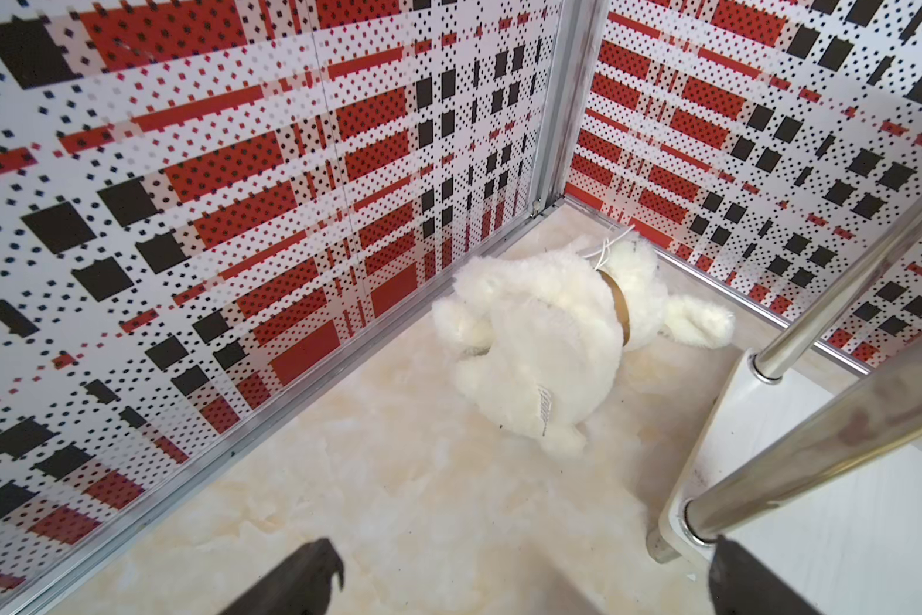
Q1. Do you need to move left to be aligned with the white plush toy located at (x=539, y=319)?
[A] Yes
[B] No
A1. B

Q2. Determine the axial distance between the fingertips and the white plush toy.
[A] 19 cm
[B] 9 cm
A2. A

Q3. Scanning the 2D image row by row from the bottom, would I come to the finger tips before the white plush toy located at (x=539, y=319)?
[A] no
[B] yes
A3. B

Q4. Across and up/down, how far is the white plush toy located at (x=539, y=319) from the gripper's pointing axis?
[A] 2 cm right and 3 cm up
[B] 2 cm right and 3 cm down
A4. B

